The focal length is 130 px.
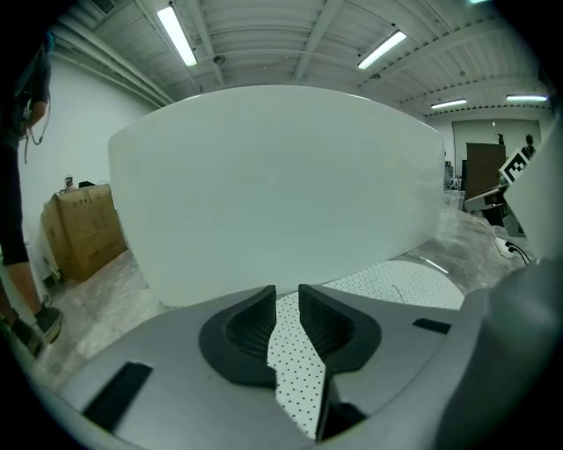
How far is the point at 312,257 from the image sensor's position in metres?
0.371

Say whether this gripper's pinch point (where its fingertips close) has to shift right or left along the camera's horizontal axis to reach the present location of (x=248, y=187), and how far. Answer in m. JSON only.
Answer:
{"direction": "left", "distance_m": 0.089}

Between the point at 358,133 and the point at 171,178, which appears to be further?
the point at 358,133

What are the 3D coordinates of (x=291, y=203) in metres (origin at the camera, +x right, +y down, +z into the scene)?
(0.014, -0.046, 0.309)

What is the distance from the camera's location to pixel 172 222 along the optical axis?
0.262 metres

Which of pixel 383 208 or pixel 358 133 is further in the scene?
pixel 383 208

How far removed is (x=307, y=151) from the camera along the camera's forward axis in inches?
10.86

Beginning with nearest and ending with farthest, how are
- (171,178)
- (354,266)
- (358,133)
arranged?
(171,178) < (358,133) < (354,266)

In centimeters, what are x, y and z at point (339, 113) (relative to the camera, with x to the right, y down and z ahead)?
(13.2, -26.6, 25.6)

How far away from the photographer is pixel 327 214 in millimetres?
336

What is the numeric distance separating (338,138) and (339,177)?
0.098m

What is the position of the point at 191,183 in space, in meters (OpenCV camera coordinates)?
(-0.205, -0.087, 0.247)

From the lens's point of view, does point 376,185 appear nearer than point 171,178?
No

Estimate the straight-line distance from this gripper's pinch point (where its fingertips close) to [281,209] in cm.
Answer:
21.8

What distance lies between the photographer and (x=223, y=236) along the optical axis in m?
0.303

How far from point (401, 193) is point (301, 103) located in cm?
42.7

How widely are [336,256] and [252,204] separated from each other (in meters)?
0.288

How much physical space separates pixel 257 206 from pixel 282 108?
22.5 cm

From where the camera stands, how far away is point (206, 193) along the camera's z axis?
263mm

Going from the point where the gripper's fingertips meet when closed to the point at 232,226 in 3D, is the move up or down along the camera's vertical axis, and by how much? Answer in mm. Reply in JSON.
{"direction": "up", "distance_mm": 45}

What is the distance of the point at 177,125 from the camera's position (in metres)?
0.198

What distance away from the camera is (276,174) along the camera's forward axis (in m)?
0.281

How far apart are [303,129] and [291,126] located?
1.05 inches

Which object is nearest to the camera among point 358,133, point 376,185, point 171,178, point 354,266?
point 171,178

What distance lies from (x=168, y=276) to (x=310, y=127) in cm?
55.2

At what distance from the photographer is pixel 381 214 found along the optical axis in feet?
1.231

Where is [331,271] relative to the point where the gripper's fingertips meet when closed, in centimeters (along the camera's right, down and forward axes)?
(14.0, 10.4, 29.5)
